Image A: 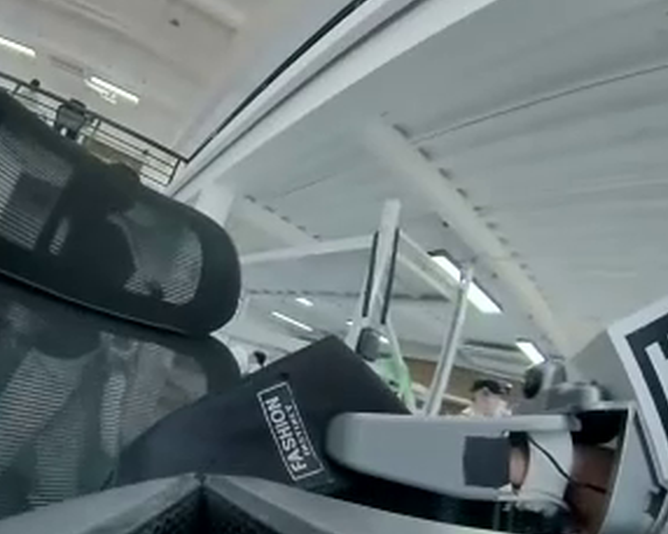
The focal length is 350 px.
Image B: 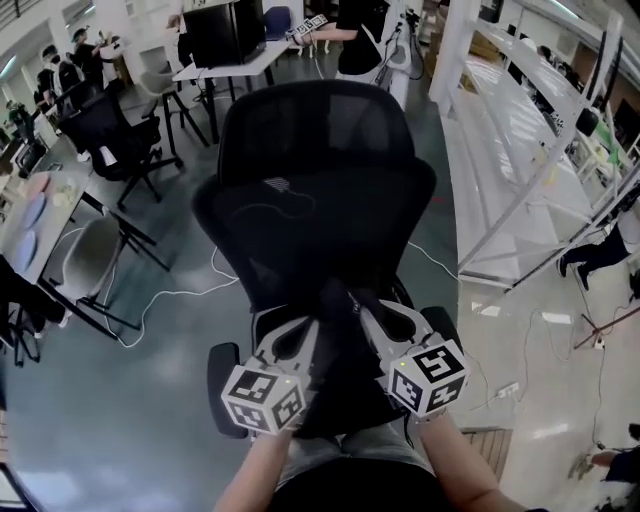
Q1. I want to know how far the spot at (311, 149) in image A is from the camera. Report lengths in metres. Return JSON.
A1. {"answer_m": 2.46}

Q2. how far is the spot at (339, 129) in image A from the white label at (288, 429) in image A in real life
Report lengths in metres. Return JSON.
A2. {"answer_m": 2.17}

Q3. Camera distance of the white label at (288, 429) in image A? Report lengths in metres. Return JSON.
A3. {"answer_m": 0.15}

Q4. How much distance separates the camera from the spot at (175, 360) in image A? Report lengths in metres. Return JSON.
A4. {"answer_m": 0.38}

